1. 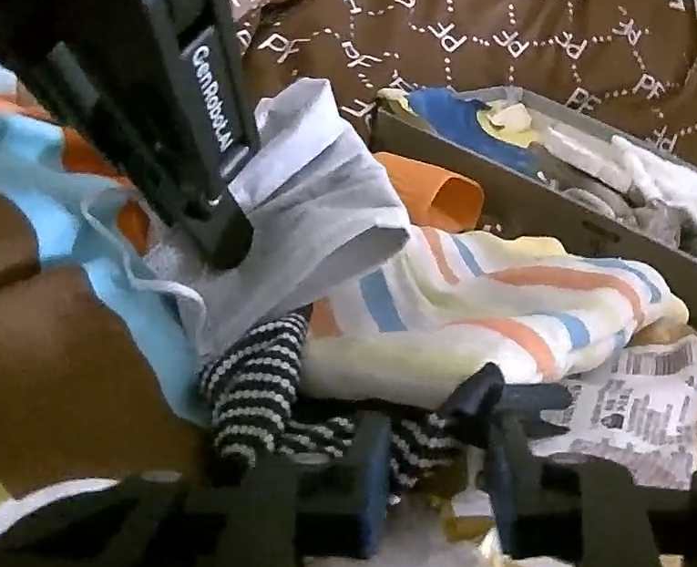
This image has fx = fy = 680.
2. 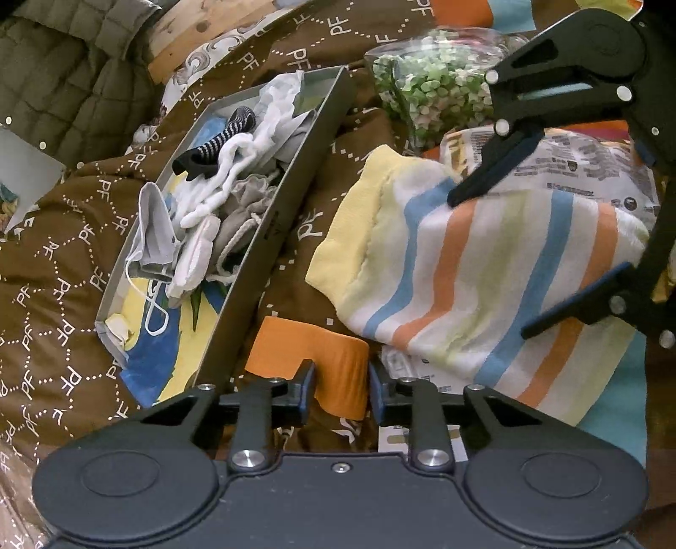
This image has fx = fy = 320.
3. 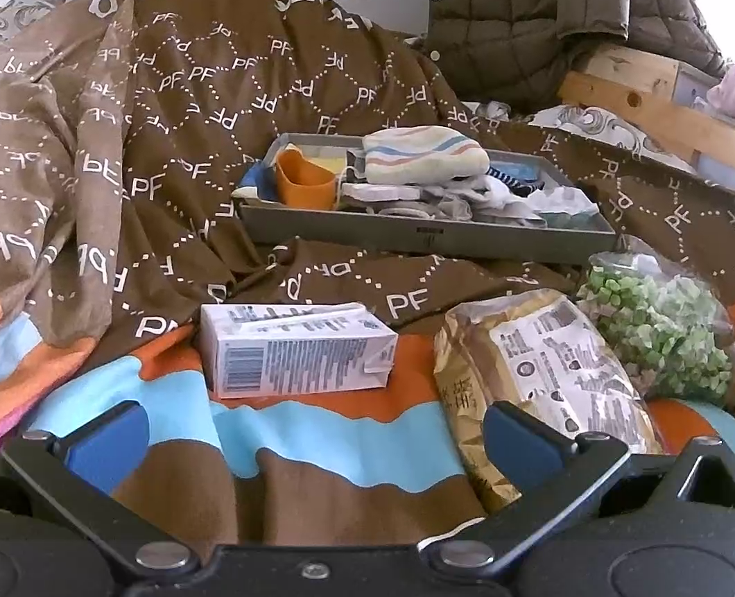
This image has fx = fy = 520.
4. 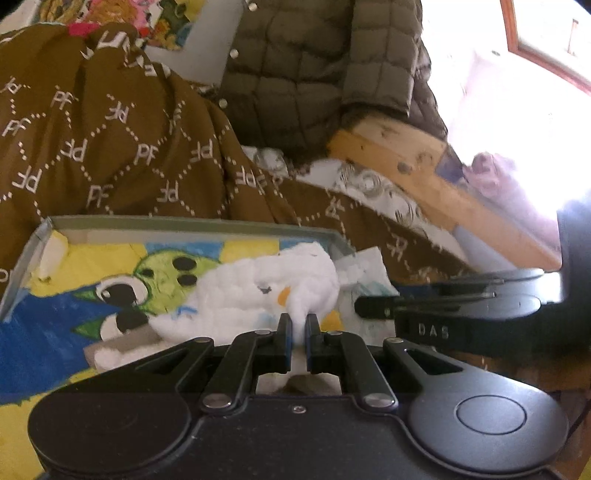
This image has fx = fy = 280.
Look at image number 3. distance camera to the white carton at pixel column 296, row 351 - 0.30 m
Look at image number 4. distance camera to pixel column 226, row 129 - 0.36 m
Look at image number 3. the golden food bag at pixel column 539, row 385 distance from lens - 0.26 m
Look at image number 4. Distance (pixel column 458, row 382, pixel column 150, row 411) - 0.08 m
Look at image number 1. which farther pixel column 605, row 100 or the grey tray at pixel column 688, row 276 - Pixel column 605, row 100
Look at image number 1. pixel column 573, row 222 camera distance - 0.39 m
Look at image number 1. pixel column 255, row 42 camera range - 0.46 m
